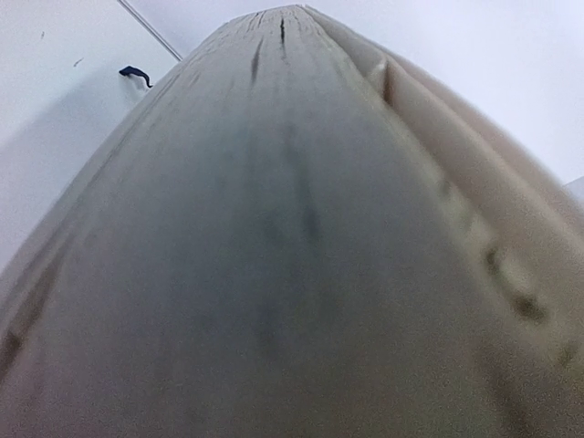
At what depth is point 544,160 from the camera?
66.1 centimetres

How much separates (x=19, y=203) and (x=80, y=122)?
124mm

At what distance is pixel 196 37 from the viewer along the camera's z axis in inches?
19.68

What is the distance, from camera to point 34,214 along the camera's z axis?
0.698 feet

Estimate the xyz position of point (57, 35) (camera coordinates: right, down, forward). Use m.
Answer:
(-0.288, -0.225, 0.276)

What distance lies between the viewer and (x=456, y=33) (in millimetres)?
458

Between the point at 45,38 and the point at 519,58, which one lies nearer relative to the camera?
the point at 45,38

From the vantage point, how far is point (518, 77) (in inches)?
19.68

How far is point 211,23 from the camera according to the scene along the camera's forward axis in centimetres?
48.0

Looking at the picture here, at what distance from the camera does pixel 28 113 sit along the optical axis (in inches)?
8.99

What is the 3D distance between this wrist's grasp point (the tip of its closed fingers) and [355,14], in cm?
55.5

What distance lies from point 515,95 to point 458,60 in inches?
7.20

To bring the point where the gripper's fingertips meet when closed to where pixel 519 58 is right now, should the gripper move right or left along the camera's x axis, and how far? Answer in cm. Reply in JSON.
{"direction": "right", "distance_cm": 49.5}

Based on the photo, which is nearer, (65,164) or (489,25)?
(65,164)

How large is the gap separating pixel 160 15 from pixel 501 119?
30.13 inches

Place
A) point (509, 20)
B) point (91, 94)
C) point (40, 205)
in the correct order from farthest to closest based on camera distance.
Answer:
point (509, 20) → point (91, 94) → point (40, 205)

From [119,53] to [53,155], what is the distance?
217 millimetres

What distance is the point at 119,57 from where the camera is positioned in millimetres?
368

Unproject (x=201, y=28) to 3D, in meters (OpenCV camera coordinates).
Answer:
(-0.151, -0.336, 0.486)

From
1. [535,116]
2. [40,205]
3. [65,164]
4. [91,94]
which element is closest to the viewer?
[40,205]

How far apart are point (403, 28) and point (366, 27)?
0.071 m

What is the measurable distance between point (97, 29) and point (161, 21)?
6.46 inches

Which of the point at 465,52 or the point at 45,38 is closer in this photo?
the point at 45,38

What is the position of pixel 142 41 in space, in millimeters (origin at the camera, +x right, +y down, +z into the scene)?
(-233, -283, 423)

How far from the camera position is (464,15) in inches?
16.83

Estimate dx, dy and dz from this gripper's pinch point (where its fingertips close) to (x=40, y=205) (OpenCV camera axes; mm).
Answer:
(-220, -58, 127)
